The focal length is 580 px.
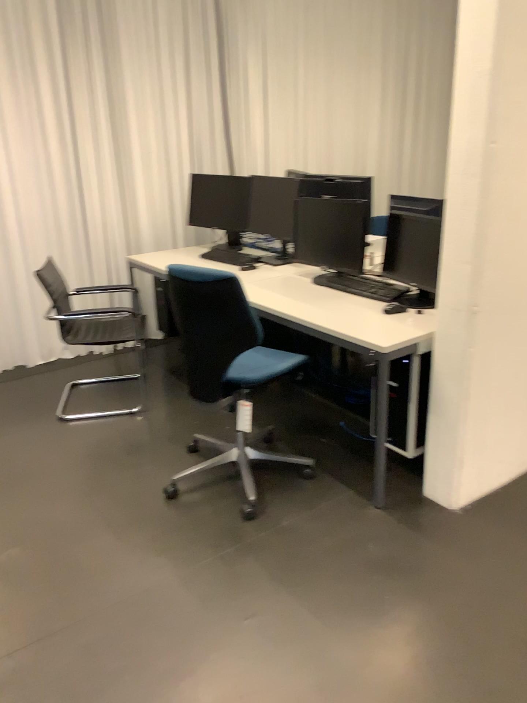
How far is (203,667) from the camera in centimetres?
173

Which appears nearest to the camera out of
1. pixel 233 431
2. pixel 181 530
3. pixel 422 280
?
pixel 181 530

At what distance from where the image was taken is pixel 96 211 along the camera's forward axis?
4047mm

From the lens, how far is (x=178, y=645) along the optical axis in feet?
5.95

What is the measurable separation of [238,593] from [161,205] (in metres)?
3.08

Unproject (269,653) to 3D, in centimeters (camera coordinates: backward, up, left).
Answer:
(-177, -94, -2)

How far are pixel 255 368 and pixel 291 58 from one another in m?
3.14

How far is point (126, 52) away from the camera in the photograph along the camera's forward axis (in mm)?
3883

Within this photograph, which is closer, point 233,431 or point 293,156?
point 233,431

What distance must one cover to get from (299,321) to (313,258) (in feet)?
2.49

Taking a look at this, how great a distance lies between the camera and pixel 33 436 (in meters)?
3.15

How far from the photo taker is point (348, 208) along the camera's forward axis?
2.97 meters

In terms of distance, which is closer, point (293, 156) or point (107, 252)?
point (107, 252)

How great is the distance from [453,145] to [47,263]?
2198mm

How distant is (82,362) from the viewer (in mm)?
4164

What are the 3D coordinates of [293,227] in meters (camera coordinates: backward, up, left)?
(-3.49, 0.69, -0.19)

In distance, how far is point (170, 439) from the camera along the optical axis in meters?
3.07

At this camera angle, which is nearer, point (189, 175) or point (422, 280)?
point (422, 280)

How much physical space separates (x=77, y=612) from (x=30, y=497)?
0.80 m

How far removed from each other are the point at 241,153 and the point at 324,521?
3.13 metres

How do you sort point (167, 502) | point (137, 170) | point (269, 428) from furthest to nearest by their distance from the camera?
point (137, 170) → point (269, 428) → point (167, 502)

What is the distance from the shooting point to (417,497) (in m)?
2.54

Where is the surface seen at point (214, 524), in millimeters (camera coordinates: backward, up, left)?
(-2383, -739, 198)
